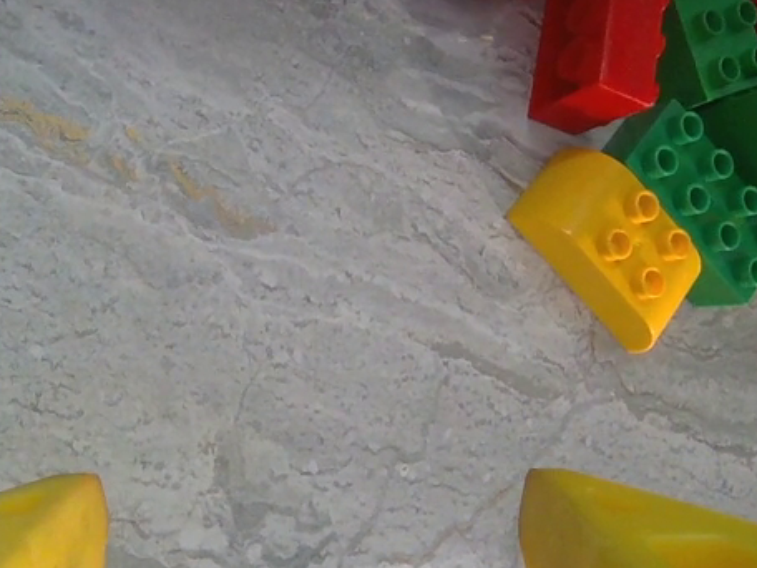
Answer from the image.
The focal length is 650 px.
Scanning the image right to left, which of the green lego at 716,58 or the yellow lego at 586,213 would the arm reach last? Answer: The yellow lego
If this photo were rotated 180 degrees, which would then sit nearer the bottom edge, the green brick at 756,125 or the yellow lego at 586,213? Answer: The green brick
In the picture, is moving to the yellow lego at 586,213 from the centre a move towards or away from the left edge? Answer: Away from
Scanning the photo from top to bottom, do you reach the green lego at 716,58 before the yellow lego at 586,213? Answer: Yes
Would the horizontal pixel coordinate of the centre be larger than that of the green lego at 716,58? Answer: No
